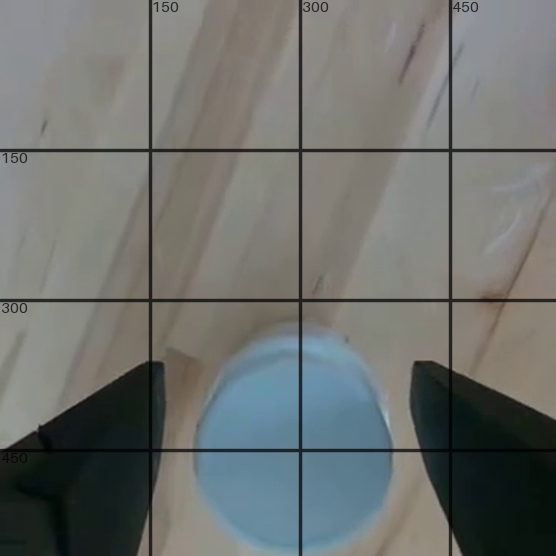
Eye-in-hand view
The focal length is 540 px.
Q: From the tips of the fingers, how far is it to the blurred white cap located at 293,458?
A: 1.4 cm.
